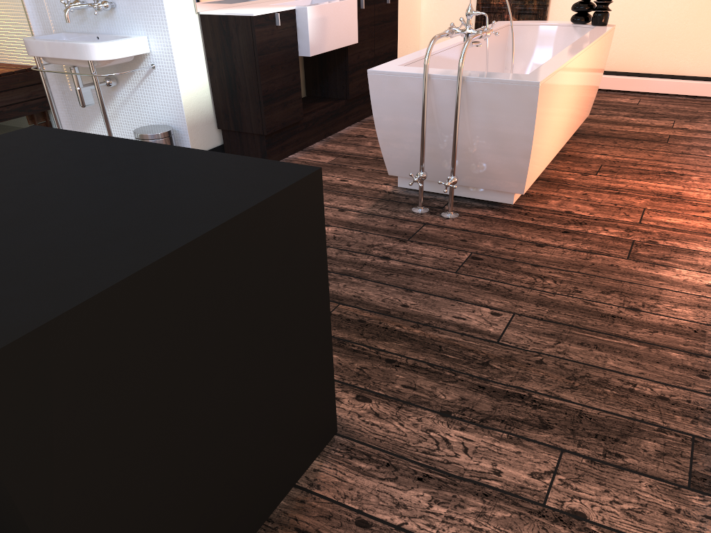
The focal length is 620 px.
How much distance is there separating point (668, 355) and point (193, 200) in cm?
161

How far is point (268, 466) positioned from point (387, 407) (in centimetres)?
50

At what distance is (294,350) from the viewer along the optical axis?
4.45ft

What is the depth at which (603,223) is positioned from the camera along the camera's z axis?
9.56 feet

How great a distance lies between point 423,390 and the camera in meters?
1.87

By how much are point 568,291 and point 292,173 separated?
1.49m

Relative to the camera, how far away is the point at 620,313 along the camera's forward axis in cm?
221

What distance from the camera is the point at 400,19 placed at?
571 centimetres

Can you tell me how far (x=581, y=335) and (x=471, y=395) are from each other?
1.71 feet

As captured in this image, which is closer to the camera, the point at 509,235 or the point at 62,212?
the point at 62,212

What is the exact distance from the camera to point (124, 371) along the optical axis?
0.90m

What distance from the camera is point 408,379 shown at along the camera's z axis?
1.91 metres

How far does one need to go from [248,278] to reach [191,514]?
18.4 inches

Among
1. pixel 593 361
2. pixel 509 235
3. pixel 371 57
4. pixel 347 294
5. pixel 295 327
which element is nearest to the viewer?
pixel 295 327

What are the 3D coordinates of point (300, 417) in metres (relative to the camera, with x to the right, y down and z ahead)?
(-0.13, 0.30, 1.48)

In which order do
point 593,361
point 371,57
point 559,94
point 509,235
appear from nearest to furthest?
point 593,361
point 509,235
point 559,94
point 371,57

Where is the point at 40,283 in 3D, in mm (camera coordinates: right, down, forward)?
(-434, -10, 847)

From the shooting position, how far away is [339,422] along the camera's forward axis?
1.75 metres

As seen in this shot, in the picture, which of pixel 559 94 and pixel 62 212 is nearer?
pixel 62 212

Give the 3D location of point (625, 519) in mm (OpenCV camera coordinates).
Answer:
(637, 539, 1452)

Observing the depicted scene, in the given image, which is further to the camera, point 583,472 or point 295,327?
point 583,472

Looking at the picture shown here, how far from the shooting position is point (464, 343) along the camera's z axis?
207 centimetres

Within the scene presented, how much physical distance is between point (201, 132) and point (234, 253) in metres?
2.85
